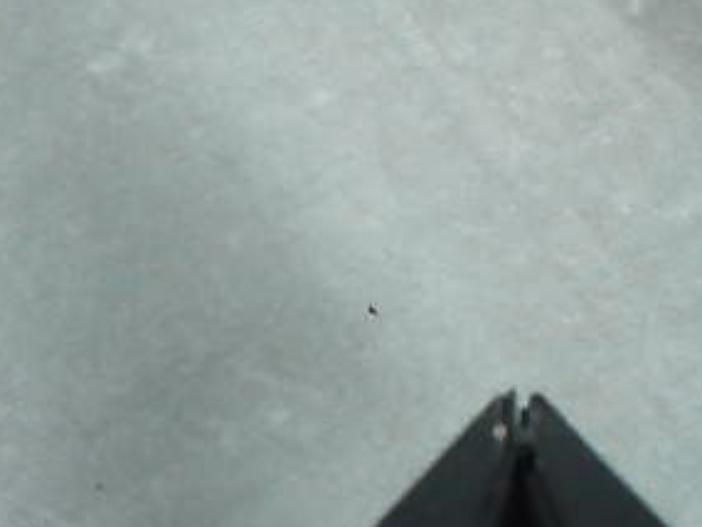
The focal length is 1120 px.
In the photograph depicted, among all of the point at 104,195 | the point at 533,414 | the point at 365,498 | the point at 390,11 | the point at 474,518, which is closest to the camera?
the point at 474,518

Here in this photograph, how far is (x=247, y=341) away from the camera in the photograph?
1.499ft

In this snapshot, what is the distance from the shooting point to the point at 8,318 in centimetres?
46.9

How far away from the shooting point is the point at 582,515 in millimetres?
98

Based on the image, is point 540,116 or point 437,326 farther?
point 540,116

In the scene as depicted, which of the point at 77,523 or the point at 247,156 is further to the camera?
the point at 247,156

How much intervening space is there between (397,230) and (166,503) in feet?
0.46

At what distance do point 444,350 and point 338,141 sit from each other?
4.28 inches

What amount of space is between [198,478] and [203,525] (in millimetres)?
18

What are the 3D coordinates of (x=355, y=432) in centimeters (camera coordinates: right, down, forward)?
(0.2, 6.5, 43.7)

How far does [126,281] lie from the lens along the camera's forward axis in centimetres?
47.2

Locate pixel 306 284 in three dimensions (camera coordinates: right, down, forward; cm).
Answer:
(-1.8, 0.8, 46.5)

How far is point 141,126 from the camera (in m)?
0.50

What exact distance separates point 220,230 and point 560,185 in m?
0.14

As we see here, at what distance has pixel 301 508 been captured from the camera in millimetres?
426

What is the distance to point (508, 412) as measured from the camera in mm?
126

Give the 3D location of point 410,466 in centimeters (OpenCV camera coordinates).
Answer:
(2.3, 7.7, 43.0)

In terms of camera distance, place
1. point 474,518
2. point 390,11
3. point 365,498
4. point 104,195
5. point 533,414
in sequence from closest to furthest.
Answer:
point 474,518 → point 533,414 → point 365,498 → point 104,195 → point 390,11

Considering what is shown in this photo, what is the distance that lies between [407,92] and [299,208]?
0.245 feet

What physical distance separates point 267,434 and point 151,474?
0.04 m

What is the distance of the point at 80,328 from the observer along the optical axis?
464 mm

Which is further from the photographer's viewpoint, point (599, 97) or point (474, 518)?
point (599, 97)

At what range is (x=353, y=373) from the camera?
44.7cm
